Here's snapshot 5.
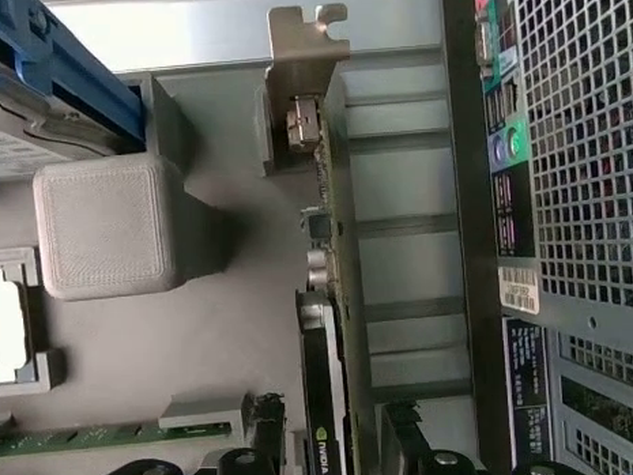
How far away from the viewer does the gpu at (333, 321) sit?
~17.4 centimetres
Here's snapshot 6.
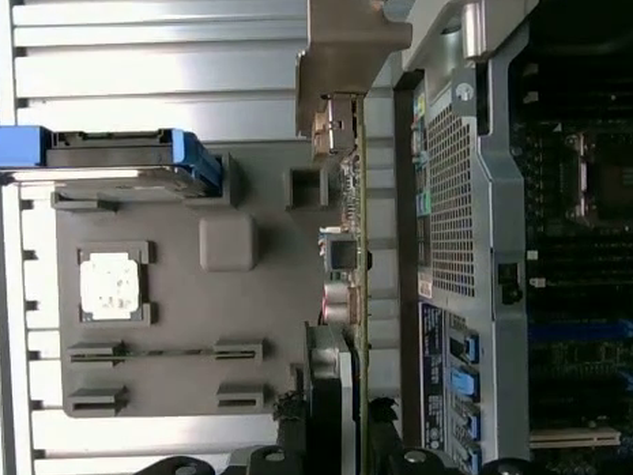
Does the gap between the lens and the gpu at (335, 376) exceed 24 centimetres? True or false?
False
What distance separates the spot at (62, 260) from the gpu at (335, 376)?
~33.5 centimetres
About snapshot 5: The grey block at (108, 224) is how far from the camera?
~10.7 centimetres
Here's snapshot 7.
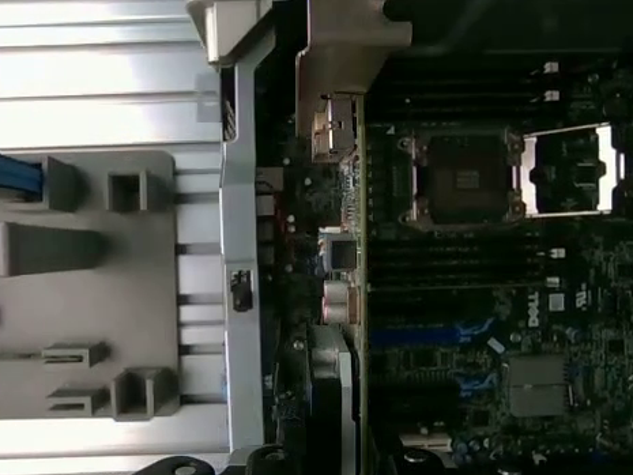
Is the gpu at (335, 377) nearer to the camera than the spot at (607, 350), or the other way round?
The gpu at (335, 377)
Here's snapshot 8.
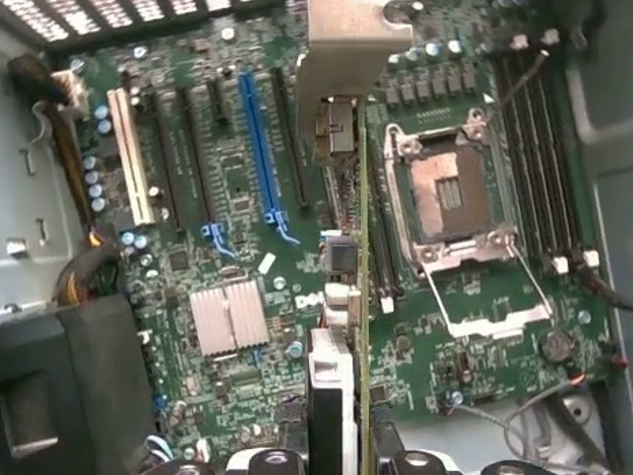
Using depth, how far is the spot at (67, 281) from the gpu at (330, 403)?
~20.0 centimetres
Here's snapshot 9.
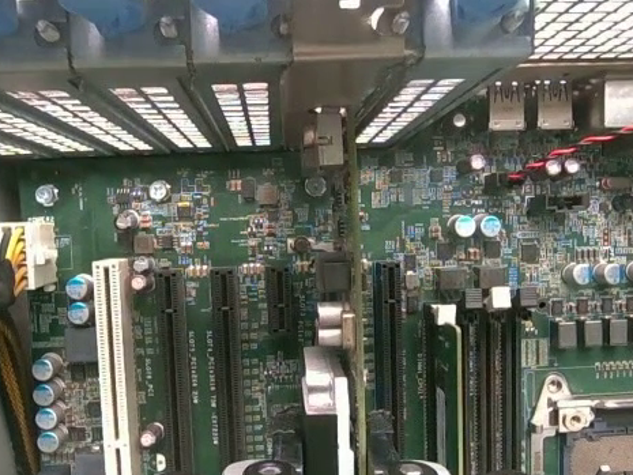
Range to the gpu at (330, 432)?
~13.3 centimetres
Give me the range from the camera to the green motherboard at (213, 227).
~20.2 centimetres
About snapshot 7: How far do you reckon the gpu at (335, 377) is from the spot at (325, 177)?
~27.6 centimetres
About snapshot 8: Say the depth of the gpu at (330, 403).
~13.0 centimetres
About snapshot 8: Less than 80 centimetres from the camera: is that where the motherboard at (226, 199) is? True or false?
True
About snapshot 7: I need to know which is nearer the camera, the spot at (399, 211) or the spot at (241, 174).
The spot at (241, 174)
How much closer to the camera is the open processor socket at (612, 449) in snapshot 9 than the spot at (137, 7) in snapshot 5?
4.0 centimetres
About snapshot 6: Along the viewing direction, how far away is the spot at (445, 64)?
~34.3 centimetres
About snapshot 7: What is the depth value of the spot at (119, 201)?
~38.6 centimetres
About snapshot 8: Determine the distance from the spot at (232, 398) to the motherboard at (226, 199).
~13.1 centimetres
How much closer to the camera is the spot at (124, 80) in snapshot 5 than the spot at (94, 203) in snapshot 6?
16.5 centimetres
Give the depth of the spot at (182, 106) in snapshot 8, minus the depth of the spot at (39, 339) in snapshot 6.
-6.9 centimetres
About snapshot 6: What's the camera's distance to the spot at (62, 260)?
~40.8 centimetres
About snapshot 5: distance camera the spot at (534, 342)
~23.9 centimetres
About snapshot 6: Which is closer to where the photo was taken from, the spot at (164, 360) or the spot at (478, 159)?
The spot at (478, 159)
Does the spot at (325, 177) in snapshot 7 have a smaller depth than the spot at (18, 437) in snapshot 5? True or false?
False
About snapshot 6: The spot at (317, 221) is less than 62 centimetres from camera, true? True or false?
True
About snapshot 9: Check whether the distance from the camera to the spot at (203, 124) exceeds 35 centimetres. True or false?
False
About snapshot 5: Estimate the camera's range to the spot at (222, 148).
~24.9 centimetres
